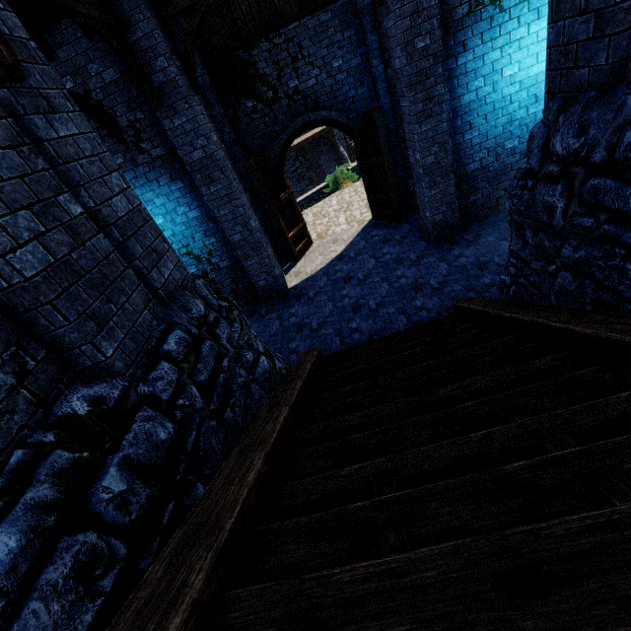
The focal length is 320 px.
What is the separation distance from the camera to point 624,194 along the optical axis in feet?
8.11

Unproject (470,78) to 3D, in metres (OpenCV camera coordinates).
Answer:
(3.47, -5.30, 7.05)

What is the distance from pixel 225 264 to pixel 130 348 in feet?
22.3

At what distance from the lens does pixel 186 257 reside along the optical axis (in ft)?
29.3

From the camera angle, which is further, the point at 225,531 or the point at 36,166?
the point at 36,166

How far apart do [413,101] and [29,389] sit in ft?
27.0

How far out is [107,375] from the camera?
250 centimetres

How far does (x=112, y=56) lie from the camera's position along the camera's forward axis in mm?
6438

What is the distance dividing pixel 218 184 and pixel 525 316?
7.05 m

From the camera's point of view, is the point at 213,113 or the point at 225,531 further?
the point at 213,113

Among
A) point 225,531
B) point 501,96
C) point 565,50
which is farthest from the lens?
point 501,96

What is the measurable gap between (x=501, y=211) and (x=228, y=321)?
8432mm

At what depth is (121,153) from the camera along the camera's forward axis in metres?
7.40

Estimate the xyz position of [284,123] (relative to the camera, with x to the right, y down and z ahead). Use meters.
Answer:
(-0.97, -5.99, 9.85)

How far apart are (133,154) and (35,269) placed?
6.82m

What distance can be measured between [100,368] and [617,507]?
3095 millimetres

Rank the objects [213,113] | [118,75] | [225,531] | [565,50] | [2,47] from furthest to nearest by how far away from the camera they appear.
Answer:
[213,113]
[118,75]
[565,50]
[2,47]
[225,531]

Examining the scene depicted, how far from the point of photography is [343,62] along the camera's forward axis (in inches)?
358

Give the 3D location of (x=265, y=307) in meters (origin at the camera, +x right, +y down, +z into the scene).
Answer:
(-1.49, -0.25, 9.42)

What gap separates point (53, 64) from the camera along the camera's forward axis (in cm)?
644

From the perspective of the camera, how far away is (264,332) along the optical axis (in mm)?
8344

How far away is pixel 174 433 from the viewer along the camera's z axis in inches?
96.7
